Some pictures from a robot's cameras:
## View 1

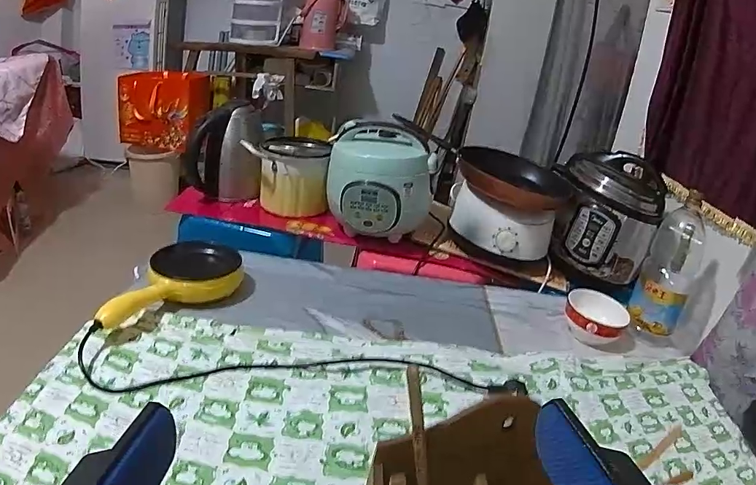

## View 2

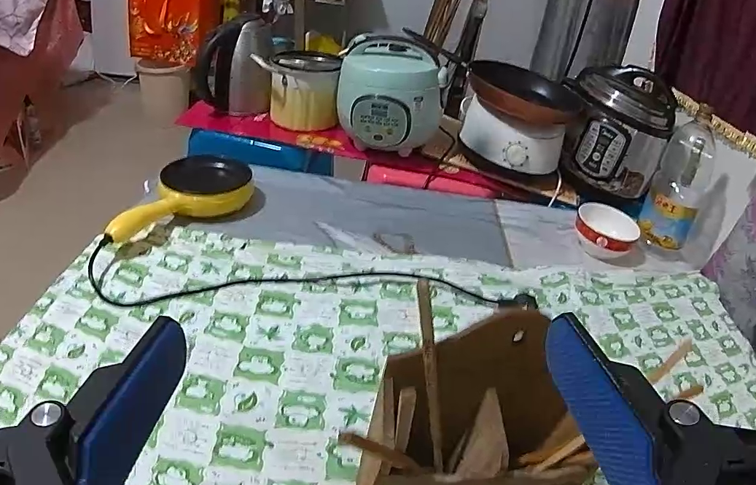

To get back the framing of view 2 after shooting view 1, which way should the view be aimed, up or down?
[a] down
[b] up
[a]
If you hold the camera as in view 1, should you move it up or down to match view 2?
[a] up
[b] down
[b]
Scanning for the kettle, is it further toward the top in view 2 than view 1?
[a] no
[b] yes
[b]
